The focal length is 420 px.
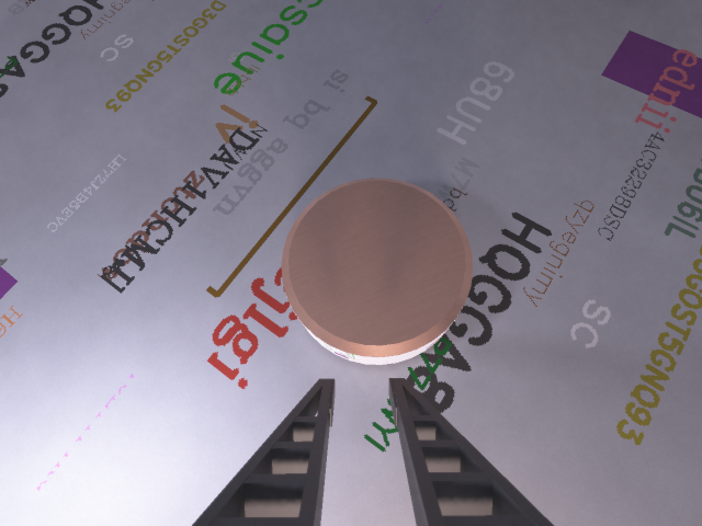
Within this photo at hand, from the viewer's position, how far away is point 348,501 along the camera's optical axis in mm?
182

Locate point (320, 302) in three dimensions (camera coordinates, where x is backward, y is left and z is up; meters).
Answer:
(-0.177, 0.013, -0.017)

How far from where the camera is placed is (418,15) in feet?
0.91

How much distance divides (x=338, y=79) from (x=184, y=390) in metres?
0.20

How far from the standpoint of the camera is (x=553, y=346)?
19.9cm

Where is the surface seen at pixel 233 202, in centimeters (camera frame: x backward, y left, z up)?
(-23.7, 6.7, 3.4)

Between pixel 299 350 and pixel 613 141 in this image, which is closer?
pixel 299 350

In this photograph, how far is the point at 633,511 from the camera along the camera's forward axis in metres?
0.17

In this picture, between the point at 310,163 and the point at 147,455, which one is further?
the point at 310,163

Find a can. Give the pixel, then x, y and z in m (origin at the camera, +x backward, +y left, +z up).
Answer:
(376,270), at (-0.181, -0.011, -0.003)

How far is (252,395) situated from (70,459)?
0.09 m

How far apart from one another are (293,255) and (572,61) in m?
0.21

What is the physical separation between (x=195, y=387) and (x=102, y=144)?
163 millimetres

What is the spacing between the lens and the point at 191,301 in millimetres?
217

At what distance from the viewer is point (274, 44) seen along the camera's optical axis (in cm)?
27.6

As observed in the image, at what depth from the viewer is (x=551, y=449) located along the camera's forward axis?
0.604ft

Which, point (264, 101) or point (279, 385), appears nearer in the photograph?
point (279, 385)

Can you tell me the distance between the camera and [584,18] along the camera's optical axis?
0.27 m
